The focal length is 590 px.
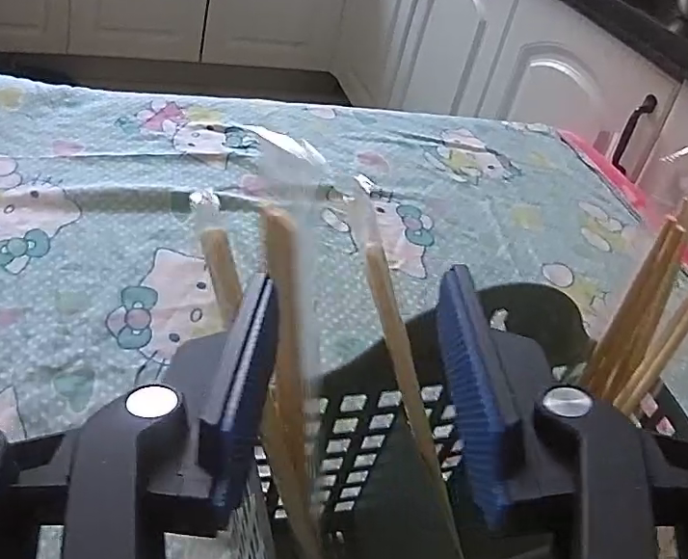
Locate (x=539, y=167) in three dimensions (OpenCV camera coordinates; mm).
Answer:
(214, -117, 618)

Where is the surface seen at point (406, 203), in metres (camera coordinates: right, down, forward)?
(0.053, -0.064, 0.506)

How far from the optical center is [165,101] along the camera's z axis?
0.54m

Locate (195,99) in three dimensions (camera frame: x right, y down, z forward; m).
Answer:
(-0.151, -0.176, 0.564)

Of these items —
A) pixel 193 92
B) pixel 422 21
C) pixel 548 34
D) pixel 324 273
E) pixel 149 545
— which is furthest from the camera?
pixel 193 92

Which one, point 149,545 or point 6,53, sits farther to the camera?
point 6,53

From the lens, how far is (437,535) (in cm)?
19.1

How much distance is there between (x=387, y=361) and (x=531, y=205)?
1.318ft

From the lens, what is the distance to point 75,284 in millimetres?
356

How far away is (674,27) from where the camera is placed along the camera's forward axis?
602 millimetres

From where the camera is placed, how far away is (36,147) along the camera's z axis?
0.44 metres

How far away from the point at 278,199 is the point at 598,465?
412 mm

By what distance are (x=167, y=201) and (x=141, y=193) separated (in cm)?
2.1

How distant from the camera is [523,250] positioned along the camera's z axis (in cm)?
49.6

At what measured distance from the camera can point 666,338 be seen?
22.8cm

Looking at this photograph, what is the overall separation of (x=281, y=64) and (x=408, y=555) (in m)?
1.72

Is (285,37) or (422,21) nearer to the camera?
(422,21)

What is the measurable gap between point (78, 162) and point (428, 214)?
0.971 ft

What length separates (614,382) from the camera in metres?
0.24

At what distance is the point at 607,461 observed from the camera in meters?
0.07

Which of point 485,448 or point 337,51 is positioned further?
point 337,51

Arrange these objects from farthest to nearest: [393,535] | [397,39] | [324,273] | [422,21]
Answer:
[397,39] > [422,21] > [324,273] > [393,535]

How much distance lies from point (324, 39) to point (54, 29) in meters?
0.83
